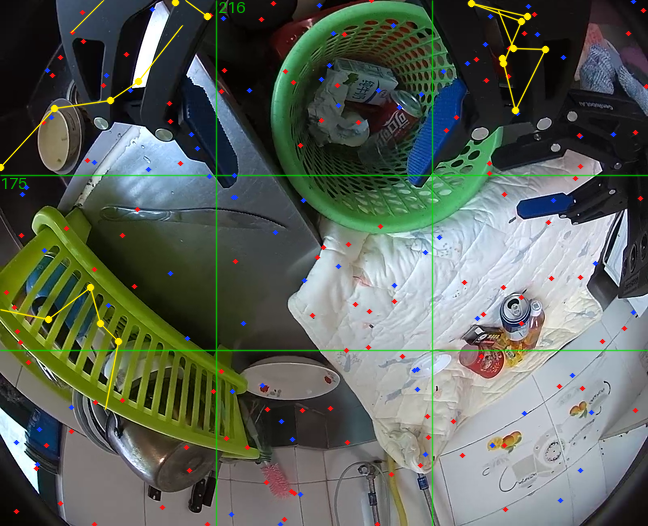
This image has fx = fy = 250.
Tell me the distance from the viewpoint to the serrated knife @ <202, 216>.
22.5 centimeters
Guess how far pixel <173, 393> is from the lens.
21.4 centimeters
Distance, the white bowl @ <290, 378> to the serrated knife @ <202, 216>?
36.2 centimeters
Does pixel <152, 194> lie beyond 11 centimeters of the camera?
yes
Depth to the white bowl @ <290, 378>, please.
44.1 centimeters
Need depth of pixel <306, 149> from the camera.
30.3 centimeters
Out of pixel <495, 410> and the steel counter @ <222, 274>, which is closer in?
the steel counter @ <222, 274>
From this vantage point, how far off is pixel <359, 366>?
41.1 centimeters
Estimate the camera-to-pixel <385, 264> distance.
28.7 centimeters
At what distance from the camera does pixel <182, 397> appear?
22.2 centimeters
